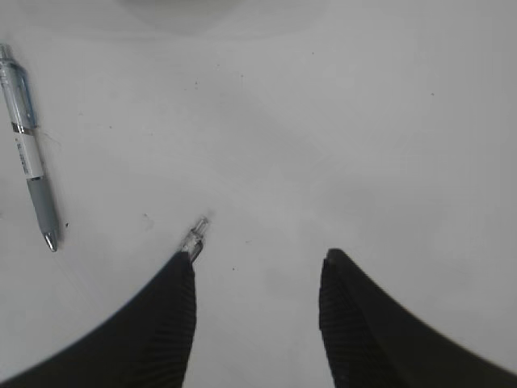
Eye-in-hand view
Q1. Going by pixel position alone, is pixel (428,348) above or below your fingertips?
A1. Pixel (428,348) appears below the fingertips in the shot.

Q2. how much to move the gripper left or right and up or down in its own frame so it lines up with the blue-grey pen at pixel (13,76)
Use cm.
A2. Go 16.4 centimetres to the left and 2.4 centimetres up.

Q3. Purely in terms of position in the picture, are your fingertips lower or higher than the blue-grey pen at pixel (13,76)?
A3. The fingertips are lower in the picture.

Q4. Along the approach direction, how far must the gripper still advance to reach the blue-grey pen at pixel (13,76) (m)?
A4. 0.184 metres or so.

